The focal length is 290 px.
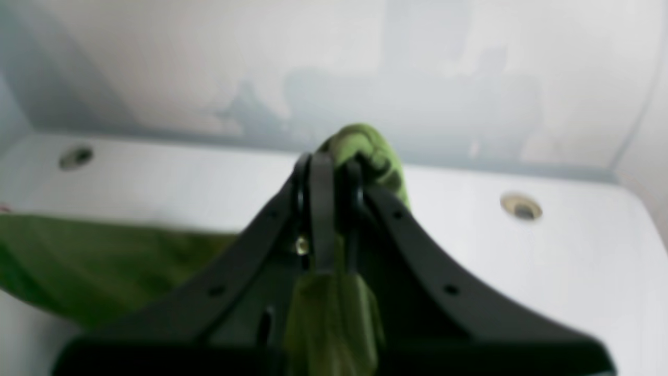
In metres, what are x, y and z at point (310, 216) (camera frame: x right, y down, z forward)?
(-0.008, 0.010, 0.097)

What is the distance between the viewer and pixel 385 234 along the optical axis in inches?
3.06

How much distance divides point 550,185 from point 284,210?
0.65m

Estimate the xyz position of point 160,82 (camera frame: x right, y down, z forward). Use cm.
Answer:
(-39.1, -23.7, 63.7)

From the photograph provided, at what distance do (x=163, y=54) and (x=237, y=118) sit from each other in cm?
18.9

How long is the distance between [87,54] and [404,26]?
2.209 ft

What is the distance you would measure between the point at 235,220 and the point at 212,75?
320 mm

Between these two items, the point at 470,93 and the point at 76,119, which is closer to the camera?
the point at 470,93

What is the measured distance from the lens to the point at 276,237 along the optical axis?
75 mm

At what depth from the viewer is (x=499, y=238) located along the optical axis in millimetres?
484

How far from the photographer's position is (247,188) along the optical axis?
579 mm

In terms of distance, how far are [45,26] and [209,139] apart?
1.279ft

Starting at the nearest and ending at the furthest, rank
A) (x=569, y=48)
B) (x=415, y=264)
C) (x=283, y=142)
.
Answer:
1. (x=415, y=264)
2. (x=569, y=48)
3. (x=283, y=142)

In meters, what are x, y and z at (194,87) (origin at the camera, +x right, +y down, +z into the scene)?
(-0.311, -0.222, 0.632)

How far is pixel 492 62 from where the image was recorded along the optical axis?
50.2 cm

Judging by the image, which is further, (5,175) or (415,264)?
(5,175)

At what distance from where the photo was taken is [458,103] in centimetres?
56.0

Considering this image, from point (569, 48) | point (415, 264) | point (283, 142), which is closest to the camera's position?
point (415, 264)

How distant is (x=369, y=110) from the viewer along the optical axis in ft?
1.97

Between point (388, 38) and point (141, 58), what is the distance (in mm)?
518

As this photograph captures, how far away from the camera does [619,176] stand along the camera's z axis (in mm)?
604

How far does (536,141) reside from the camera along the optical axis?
1.922ft
